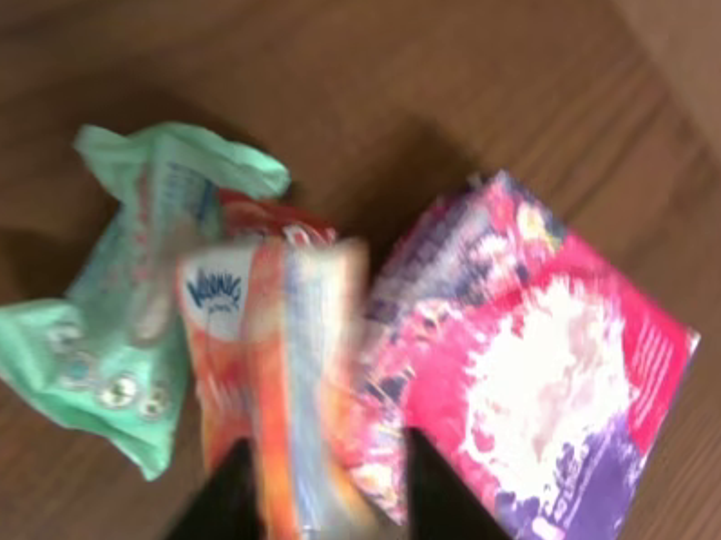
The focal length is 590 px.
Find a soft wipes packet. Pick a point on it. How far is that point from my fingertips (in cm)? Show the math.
Where the fingertips would meet: at (314, 485), depth ~ 9.5 cm
Soft wipes packet: at (86, 350), depth ~ 18.7 cm
Forward = object depth - fingertip depth = 18.7 - 9.5 = 9.2 cm
Right of the fingertips ~ -7.3 cm
Down from the fingertips ~ -0.9 cm
Total distance = sqrt(forward**2 + right**2 + down**2) = sqrt(9.2**2 + (-7.3)**2 + (-0.9)**2) = 11.8 cm
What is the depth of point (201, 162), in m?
0.214
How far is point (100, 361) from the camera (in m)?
0.191
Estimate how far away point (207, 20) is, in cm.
26.7
